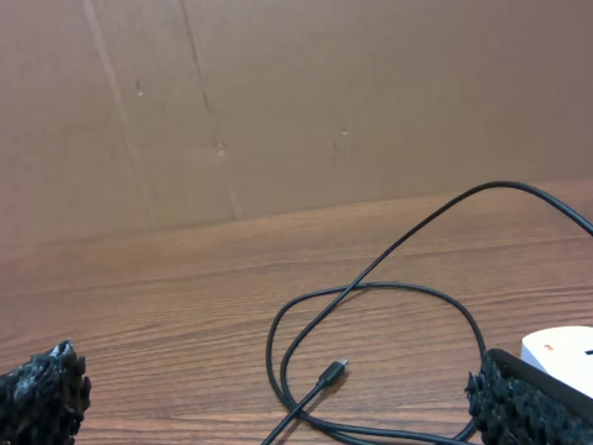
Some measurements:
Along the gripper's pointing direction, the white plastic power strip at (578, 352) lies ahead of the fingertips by 5.6 in.
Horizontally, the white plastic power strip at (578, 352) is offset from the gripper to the right.
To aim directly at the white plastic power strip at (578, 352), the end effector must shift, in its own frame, down.
